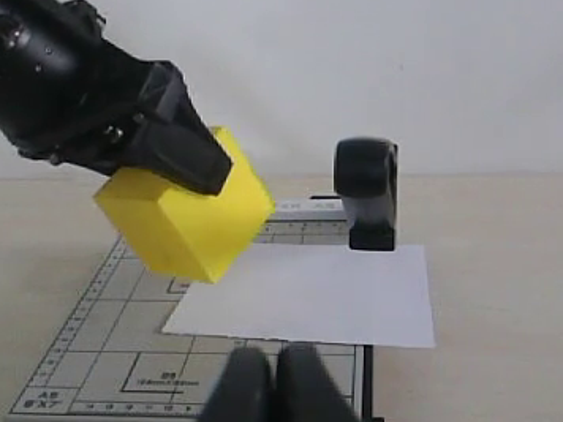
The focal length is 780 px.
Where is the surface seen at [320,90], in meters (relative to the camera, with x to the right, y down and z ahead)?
(0.033, -0.103, 0.667)

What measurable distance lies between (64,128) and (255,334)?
0.516 feet

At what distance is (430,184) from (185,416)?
1.184 feet

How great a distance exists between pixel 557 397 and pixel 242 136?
37.0 cm

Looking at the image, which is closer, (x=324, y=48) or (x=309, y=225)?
(x=309, y=225)

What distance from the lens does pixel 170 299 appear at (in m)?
0.47

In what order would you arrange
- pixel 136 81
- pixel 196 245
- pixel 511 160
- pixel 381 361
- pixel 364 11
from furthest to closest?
pixel 511 160, pixel 364 11, pixel 381 361, pixel 196 245, pixel 136 81

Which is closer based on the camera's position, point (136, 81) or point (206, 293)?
point (136, 81)

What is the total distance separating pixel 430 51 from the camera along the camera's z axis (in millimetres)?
639

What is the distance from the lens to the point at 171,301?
1.532 feet

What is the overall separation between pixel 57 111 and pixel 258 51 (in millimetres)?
334

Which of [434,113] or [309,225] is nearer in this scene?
[309,225]

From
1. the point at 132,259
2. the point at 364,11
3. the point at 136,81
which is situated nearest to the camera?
the point at 136,81

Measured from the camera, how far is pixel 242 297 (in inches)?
18.26

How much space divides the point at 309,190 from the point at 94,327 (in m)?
0.28

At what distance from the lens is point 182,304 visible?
461 mm

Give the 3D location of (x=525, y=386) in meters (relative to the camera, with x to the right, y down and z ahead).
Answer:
(0.134, 0.096, 0.433)

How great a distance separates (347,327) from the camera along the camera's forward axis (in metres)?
0.43

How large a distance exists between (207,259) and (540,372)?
197mm

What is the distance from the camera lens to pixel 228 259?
0.42m

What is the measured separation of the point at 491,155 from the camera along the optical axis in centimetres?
67.5

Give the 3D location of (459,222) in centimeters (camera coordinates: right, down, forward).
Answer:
(13.8, 0.8, 60.5)

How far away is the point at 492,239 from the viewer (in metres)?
0.58
